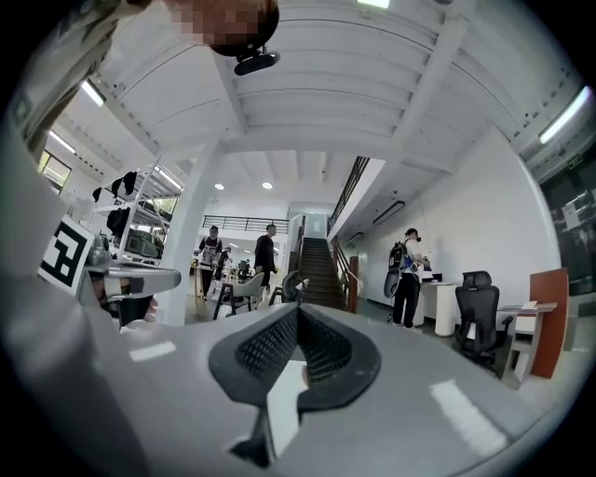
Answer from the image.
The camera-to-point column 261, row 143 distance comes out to 1.59 m.
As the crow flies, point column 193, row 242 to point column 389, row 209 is 3.34 m.
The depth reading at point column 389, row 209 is 2.61 m.
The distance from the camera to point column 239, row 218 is 5.09 m.
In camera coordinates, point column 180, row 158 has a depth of 1.69 m.
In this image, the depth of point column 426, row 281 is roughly 1.83 m.
